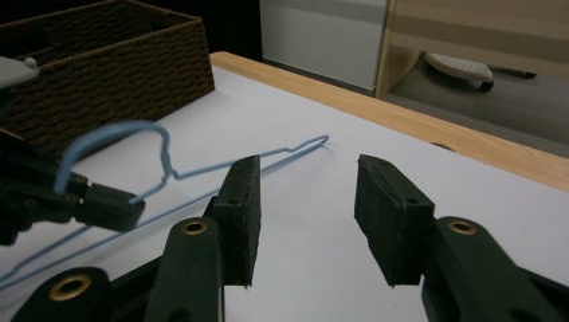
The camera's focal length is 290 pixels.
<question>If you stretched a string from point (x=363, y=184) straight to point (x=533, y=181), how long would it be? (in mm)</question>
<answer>330</answer>
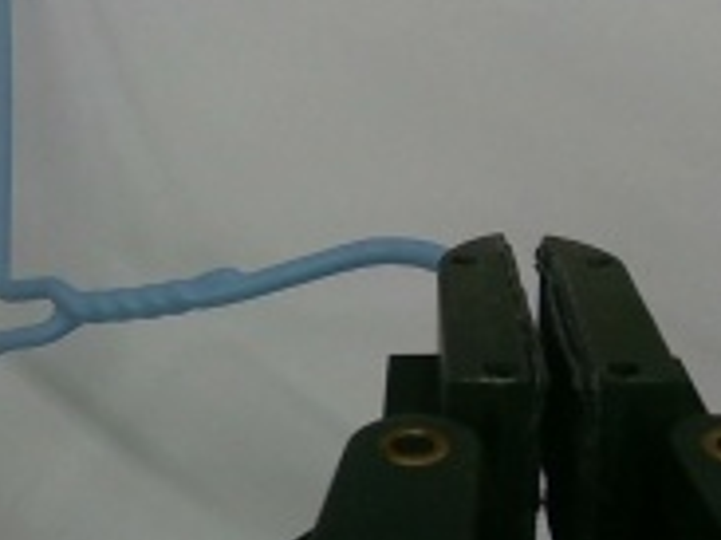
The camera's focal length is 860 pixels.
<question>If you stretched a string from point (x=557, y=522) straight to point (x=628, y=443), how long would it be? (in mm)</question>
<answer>14</answer>
